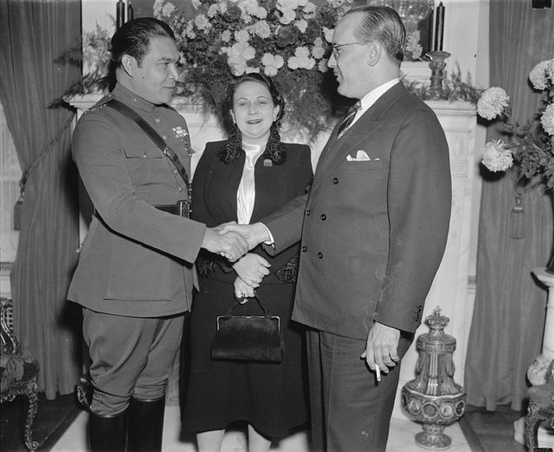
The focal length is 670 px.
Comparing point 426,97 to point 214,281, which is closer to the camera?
point 214,281

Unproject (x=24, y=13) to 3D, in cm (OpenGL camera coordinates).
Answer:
(-146, 123, -387)

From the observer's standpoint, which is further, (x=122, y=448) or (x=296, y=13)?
(x=296, y=13)

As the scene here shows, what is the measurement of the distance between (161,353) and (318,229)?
3.14 ft

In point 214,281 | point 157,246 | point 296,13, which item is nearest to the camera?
point 157,246

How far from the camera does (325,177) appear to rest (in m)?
2.29

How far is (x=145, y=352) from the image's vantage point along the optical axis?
271 cm

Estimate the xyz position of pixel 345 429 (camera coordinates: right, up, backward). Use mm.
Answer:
(231, -685, -2246)

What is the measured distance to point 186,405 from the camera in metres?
3.03

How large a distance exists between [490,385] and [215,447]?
1.82 m

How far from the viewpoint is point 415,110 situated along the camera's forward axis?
216cm

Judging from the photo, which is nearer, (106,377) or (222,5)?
(106,377)

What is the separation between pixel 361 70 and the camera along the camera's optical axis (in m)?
2.26

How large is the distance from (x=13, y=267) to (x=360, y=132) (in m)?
2.68

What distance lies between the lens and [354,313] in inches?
87.9

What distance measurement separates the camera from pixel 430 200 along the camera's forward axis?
2.07m

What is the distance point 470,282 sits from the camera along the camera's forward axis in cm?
421

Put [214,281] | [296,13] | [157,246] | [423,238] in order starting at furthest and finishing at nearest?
[296,13], [214,281], [157,246], [423,238]

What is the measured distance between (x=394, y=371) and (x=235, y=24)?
2124mm

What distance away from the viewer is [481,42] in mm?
3969

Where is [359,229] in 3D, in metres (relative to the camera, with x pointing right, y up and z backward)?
(0.27, -0.01, -2.21)

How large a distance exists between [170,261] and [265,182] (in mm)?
597

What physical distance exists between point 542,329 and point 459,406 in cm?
78
